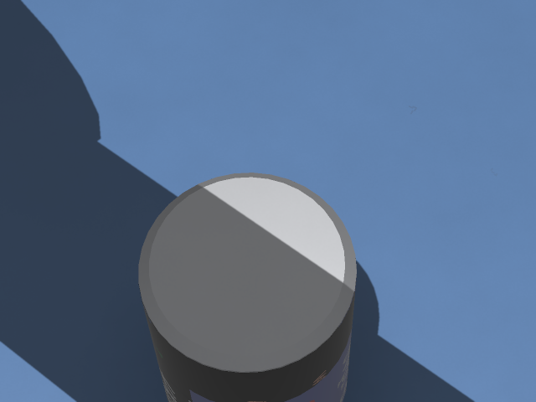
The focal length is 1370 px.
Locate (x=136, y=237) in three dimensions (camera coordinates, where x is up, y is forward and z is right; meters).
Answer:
(-0.016, 0.588, -0.057)

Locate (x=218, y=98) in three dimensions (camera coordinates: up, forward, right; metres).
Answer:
(0.046, 0.619, -0.023)

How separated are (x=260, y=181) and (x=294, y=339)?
6.0 cm

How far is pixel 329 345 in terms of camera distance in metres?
0.458

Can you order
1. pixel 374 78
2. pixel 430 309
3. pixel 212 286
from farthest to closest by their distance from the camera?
1. pixel 374 78
2. pixel 430 309
3. pixel 212 286

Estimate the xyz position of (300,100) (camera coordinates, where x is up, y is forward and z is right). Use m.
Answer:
(0.046, 0.618, 0.015)

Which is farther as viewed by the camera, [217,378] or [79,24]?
[79,24]

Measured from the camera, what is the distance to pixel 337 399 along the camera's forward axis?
0.526m

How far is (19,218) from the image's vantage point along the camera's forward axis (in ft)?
1.946

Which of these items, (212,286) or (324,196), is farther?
(324,196)

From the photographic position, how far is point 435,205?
592mm

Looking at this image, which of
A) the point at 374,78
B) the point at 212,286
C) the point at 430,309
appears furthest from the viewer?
the point at 374,78

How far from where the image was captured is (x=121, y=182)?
1.969 ft

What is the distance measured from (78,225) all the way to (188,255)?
5.54 inches

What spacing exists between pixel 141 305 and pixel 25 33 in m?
0.150

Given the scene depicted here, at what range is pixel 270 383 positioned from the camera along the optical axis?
45.8cm

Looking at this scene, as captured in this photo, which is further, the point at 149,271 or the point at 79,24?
the point at 79,24

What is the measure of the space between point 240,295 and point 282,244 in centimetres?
2.3

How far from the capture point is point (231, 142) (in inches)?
23.95

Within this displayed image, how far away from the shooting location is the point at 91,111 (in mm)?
617

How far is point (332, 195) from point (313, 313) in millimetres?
150

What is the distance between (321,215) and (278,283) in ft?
0.096

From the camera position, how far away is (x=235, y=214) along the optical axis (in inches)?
18.44
